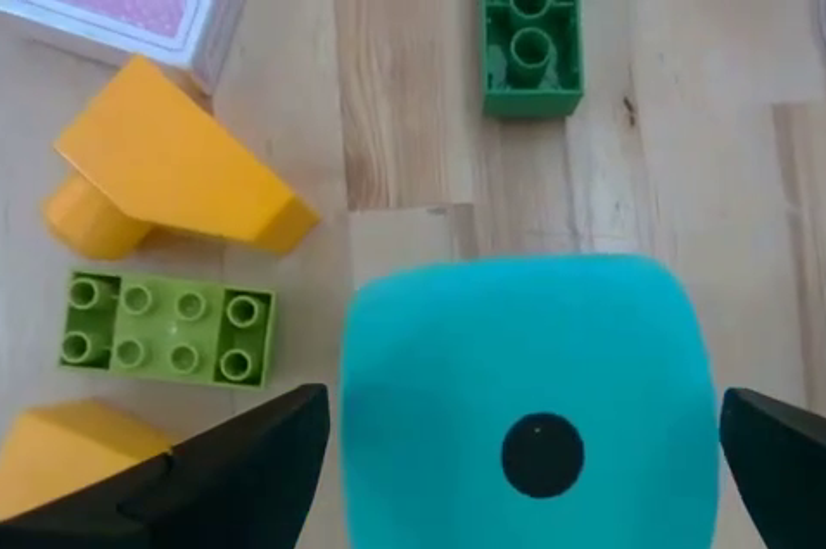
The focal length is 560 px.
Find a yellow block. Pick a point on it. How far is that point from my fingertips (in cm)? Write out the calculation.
Where the fingertips would meet: at (530, 408), depth: about 10.9 cm
Yellow block: at (151, 149), depth: about 16.2 cm
Ahead = object depth - fingertip depth = 16.2 - 10.9 = 5.3 cm
Right of the fingertips: about -10.5 cm
Down from the fingertips: about -6.6 cm
Distance = sqrt(ahead^2 + right^2 + down^2) = sqrt(5.3^2 + (-10.5)^2 + (-6.6)^2) = 13.5 cm
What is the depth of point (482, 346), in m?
0.101
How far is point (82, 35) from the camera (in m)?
0.174
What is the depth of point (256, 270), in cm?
19.3
